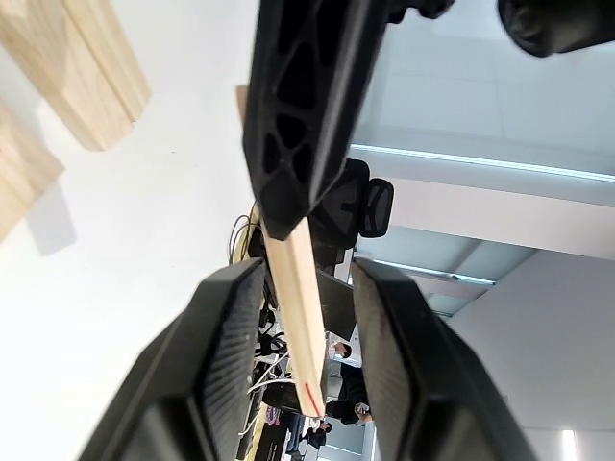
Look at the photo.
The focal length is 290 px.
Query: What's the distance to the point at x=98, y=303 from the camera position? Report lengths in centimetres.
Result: Around 25.2 cm.
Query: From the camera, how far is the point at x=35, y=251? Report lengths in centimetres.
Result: It's about 19.4 cm away.
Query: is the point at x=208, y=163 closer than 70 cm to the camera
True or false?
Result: True
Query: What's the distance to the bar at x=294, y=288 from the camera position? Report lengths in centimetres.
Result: Roughly 11.7 cm.
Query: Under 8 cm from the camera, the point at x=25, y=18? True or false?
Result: False
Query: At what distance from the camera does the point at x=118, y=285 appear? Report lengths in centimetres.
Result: The depth is 27.0 cm.
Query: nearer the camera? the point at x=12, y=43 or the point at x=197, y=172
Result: Going with the point at x=12, y=43.
